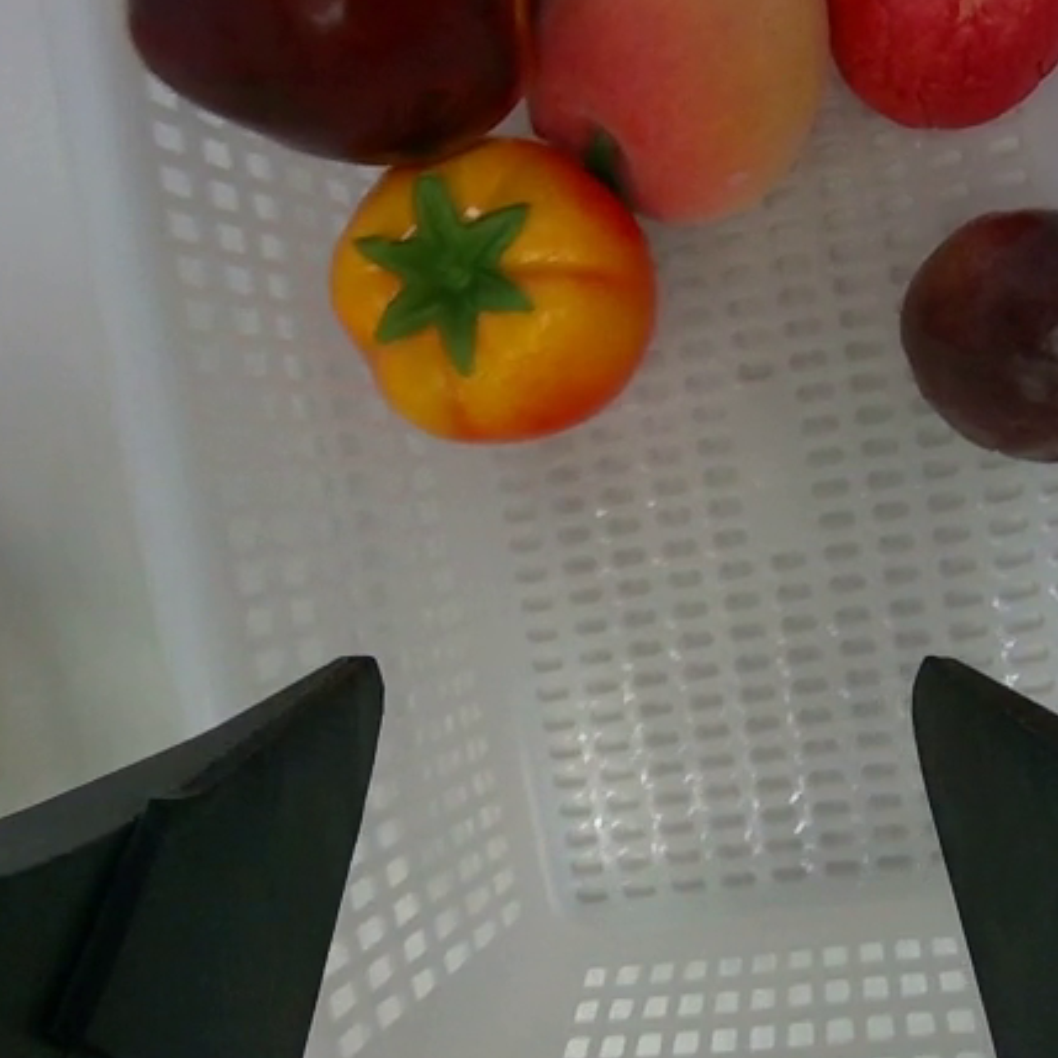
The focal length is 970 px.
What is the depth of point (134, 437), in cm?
21.3
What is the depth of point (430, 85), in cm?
19.9
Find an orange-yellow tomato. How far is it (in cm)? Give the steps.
Position in the image: (492, 274)
Endpoints: (351, 337), (647, 249)
Apparent span = √((647 − 351)² + (337 − 249)²) = 309 px
Actual span ≈ 7.6 cm
Depth = focal length × actual span ÷ apparent span = 970 × 7.6 ÷ 309 = 23.9 cm
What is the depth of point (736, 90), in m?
0.214
